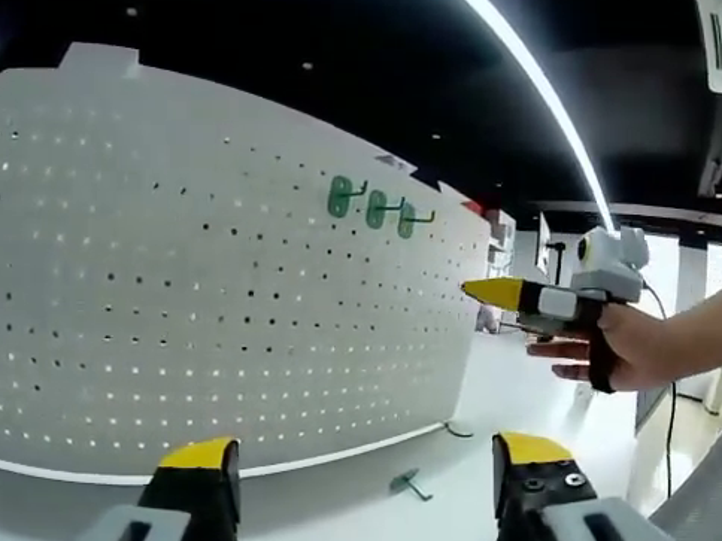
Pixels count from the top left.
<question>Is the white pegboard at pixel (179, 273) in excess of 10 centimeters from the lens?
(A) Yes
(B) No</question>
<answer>A</answer>
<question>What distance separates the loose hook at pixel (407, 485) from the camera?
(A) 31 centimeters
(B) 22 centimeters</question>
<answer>A</answer>
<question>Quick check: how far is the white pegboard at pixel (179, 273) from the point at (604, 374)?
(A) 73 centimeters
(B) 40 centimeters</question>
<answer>B</answer>
